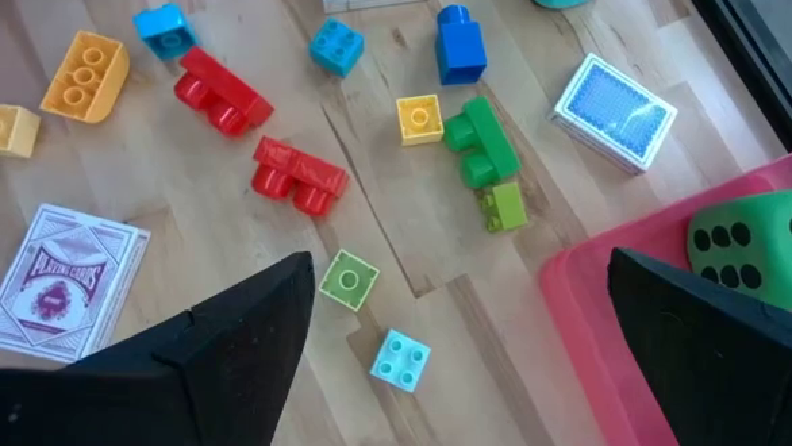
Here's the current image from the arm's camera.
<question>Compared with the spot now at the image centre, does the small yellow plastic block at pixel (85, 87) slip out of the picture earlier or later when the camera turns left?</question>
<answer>later</answer>
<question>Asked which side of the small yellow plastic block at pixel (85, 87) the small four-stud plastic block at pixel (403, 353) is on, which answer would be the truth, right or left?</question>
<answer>right</answer>
